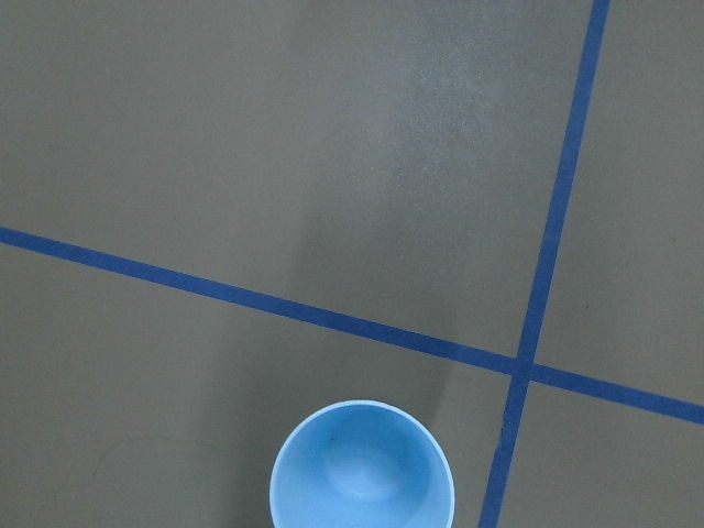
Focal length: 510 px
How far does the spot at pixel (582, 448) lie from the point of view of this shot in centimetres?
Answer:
I'd estimate 28.4 cm.
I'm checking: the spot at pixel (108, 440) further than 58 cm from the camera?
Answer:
No.
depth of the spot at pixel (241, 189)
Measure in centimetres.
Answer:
It's roughly 31.5 cm from the lens.
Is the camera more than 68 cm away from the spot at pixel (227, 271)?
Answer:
No.
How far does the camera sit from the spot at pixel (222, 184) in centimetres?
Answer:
About 31.7 cm.
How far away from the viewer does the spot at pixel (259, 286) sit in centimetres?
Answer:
Close to 30.7 cm.
